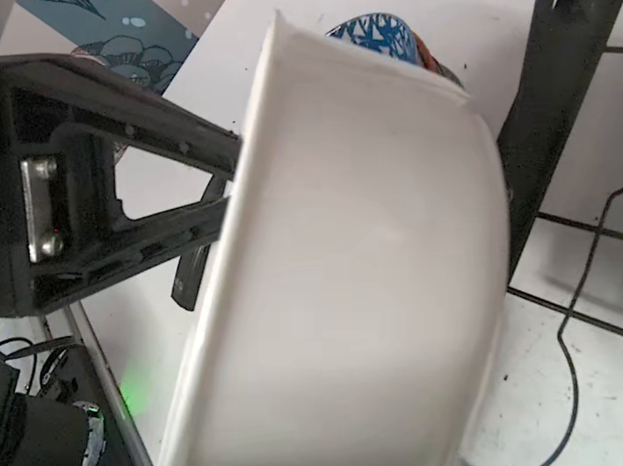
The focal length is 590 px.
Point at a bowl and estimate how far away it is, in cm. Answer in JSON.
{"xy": [336, 285], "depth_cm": 9.3}
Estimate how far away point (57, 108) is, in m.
0.159
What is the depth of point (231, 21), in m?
0.633
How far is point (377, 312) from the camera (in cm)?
9.5
